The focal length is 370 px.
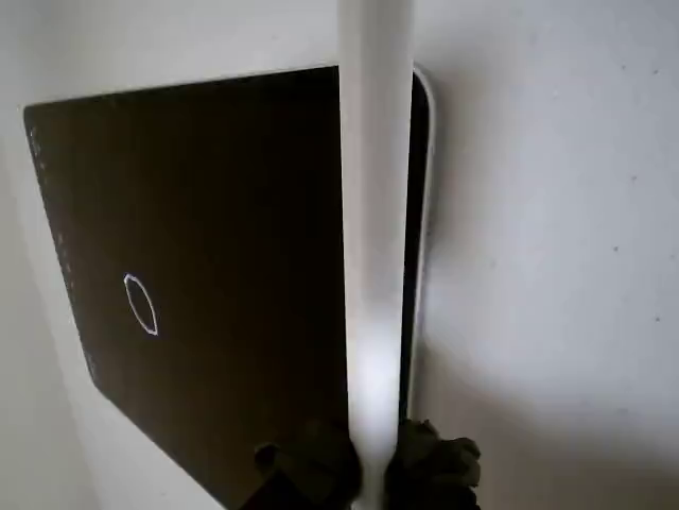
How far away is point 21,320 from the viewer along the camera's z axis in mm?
364

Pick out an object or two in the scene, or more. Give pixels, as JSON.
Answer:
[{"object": "white pencil", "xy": [376, 266]}]
